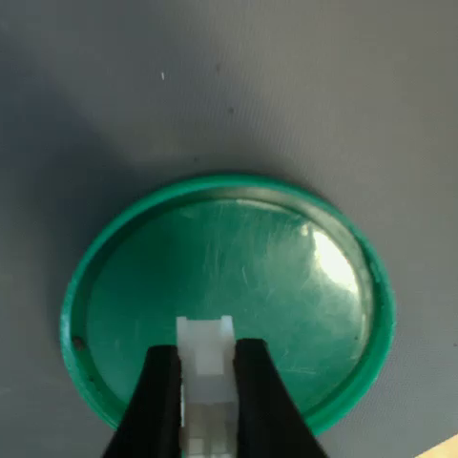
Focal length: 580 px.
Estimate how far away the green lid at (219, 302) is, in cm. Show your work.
Physical size ≈ 8.8 cm
Edge pixels: (64, 297), (394, 309)
Size in the image = sqrt((394 - 64)^2 + (309 - 297)^2) = 330 px
Depth = focal length * physical size / size in the image = 580 * 8.8 / 330 = 15.5 cm
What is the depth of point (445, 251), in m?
0.155
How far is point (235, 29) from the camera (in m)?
0.130
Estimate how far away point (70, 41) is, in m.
0.129
